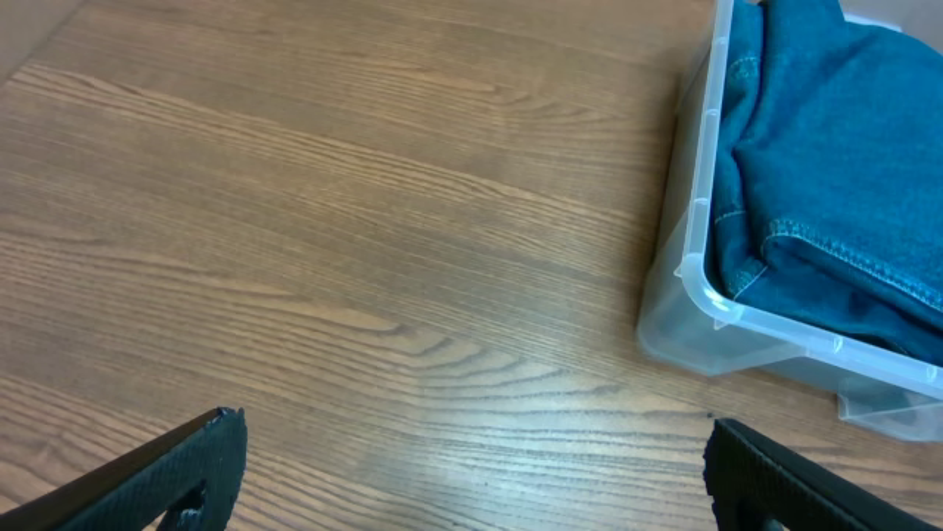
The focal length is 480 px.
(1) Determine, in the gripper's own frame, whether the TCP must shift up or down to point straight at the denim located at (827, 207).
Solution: To aim directly at the denim located at (827, 207), the end effector must shift, in its own frame, down.
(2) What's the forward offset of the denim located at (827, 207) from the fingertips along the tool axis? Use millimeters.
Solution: 220 mm from the fingertips.
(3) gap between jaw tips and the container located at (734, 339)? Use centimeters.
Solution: Estimated at 26.5 cm.
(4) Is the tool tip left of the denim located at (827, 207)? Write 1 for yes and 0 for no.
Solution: 1
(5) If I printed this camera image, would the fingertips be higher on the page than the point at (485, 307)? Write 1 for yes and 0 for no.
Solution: 0.
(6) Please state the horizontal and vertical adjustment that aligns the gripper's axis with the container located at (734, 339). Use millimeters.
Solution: It's 165 mm to the right and 102 mm down in the gripper's frame.
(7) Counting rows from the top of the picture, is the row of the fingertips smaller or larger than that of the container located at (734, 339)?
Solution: The row number is larger for the fingertips.
